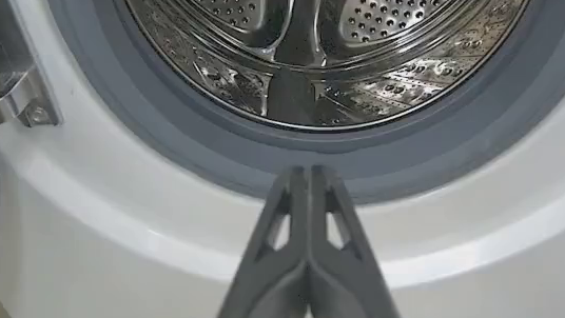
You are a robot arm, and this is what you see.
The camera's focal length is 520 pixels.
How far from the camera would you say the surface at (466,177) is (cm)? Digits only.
38.4
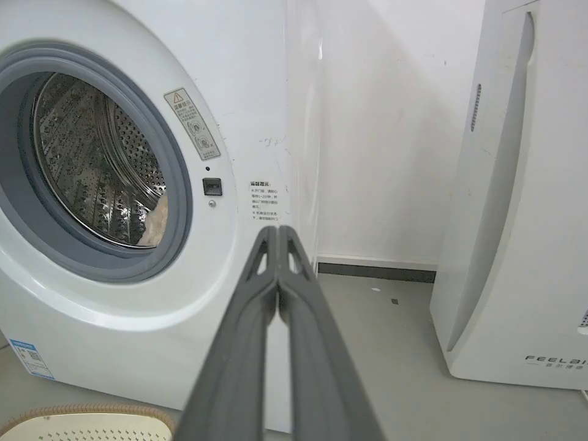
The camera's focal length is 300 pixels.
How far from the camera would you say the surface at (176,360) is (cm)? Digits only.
49.3
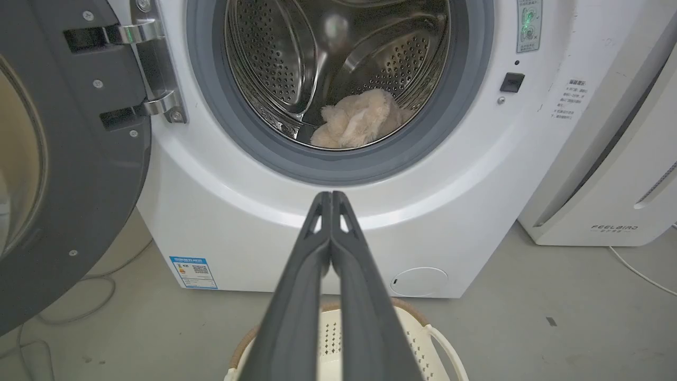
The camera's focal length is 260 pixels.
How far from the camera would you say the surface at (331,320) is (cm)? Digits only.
42.4
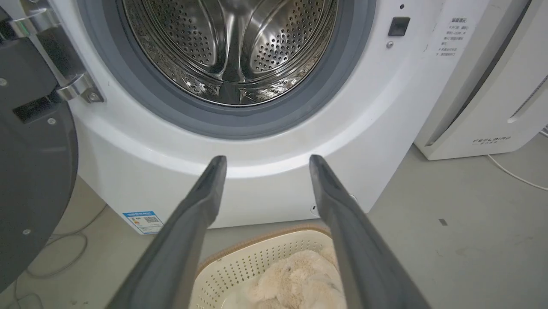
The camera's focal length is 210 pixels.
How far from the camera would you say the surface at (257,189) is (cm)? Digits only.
43.9
